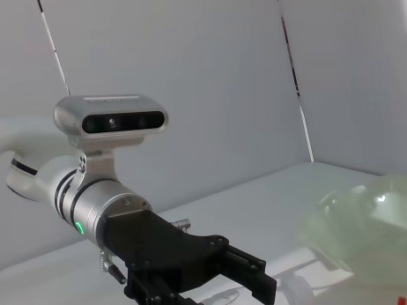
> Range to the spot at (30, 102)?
882 mm
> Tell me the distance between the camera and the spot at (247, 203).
880 mm
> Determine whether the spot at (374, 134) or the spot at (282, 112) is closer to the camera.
the spot at (374, 134)
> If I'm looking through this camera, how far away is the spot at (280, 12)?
980 mm
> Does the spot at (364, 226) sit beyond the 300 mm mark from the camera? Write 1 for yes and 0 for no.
1
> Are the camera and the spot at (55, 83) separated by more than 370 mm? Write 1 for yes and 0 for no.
1
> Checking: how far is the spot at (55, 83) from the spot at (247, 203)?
371 mm
